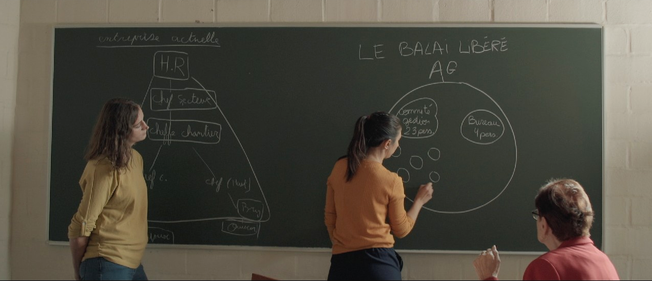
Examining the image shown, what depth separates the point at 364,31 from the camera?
2.97 meters

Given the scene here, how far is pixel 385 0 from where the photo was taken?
2998mm

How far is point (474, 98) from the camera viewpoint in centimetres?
293

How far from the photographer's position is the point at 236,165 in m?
2.99

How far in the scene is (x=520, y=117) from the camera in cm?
291

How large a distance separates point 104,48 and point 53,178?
2.89ft

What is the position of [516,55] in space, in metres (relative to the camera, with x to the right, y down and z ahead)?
(1.17, -0.52, 2.92)

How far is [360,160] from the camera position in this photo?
2.33 metres

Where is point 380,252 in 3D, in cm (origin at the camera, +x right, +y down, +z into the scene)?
(27, 54, 231)

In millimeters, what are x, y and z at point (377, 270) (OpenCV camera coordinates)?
(244, 621, 2279)

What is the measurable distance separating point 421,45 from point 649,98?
143 cm

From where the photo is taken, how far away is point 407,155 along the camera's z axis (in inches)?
115

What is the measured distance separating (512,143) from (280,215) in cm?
149

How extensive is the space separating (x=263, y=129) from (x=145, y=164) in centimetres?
77

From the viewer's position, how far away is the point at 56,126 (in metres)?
3.02

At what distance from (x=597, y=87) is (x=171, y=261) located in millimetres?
2846

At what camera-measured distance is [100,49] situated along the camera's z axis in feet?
9.98

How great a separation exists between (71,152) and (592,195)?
10.6 feet
